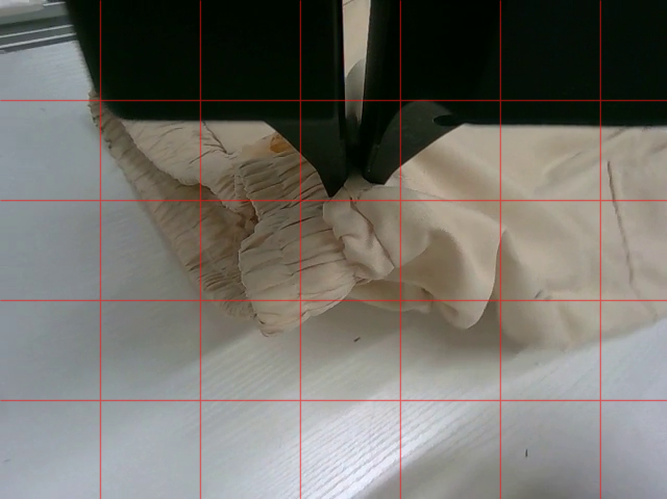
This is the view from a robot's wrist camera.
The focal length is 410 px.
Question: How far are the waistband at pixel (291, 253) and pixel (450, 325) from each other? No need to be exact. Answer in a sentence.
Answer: The straight-line distance between the waistband at pixel (291, 253) and pixel (450, 325) is 15 centimetres.

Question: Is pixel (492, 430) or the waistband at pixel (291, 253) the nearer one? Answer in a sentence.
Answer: Comparing pixel (492, 430) and the waistband at pixel (291, 253), the smaller distance from the camera belongs to the waistband at pixel (291, 253).

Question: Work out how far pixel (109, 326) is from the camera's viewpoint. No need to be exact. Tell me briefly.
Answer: Pixel (109, 326) sits 22 centimetres from the camera.

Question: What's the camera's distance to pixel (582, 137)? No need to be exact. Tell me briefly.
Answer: The camera sees pixel (582, 137) at a depth of 30 centimetres.

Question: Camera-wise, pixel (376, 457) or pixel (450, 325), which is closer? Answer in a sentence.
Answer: Comparing pixel (376, 457) and pixel (450, 325), the smaller distance from the camera belongs to pixel (376, 457).

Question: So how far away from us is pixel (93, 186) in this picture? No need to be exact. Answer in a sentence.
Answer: Relative to the camera, pixel (93, 186) sits at a depth of 25 centimetres.

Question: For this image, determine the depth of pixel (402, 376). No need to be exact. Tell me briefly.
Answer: The distance from the camera to pixel (402, 376) is 24 centimetres.

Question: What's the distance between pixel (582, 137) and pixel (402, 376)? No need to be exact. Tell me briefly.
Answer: The Euclidean distance from pixel (582, 137) to pixel (402, 376) measures 22 centimetres.

